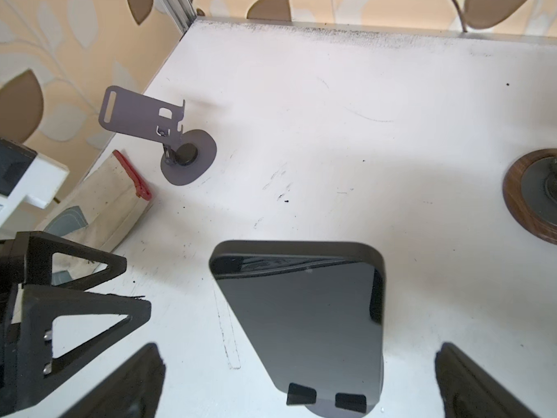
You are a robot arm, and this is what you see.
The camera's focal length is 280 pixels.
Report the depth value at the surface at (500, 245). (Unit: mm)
243

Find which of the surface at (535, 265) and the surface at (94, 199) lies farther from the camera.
surface at (94, 199)

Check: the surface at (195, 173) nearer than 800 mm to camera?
Yep

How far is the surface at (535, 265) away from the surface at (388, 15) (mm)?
368

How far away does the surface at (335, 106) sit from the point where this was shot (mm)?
359

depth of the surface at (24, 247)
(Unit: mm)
236

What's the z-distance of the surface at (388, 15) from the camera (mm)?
398

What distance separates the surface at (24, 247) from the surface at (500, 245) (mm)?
408

